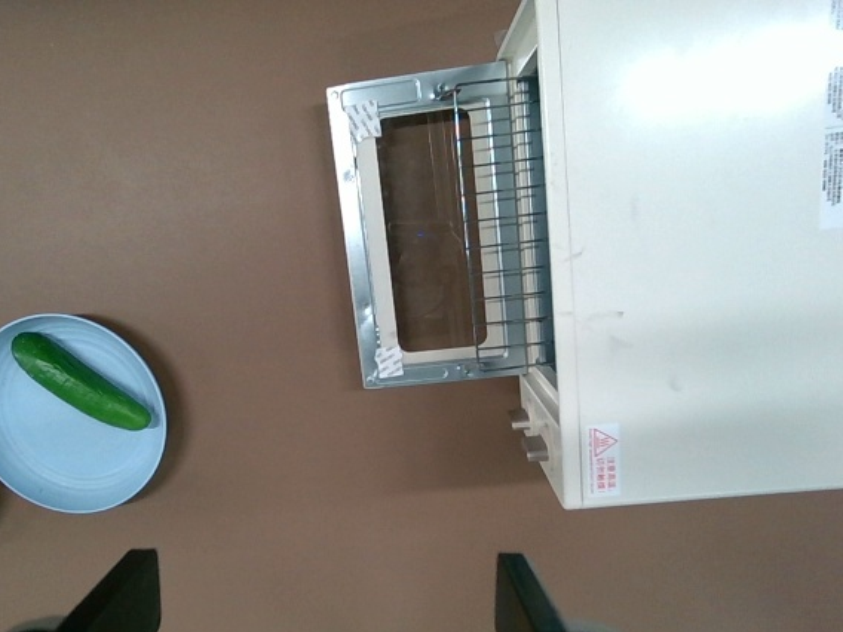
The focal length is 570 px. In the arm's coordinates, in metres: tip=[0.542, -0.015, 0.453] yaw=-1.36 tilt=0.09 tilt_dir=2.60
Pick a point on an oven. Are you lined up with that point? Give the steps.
Oven: pixel (696, 252)
Spot straight below the gripper: (392, 329)
Error right in the picture ~ 0.204 m
Error up in the picture ~ 0.073 m
Picture right, in the arm's axes = (cos(yaw), sin(yaw)) = (cos(-1.36), sin(-1.36)) = (0.209, -0.978)
Picture up, in the arm's axes = (-sin(yaw), cos(yaw)) = (0.978, 0.209)
Move = error right * picture right + error up * picture up = 0.204 * (0.209, -0.978) + 0.073 * (0.978, 0.209) = (0.114, -0.184) m
Goal = tip + move = (0.542, -0.015) + (0.114, -0.184) = (0.656, -0.199) m
Distance to move = sqrt(0.114**2 + (-0.184)**2) = 0.216 m
Lined up (within 0.02 m)? 0.216 >= 0.02, so no
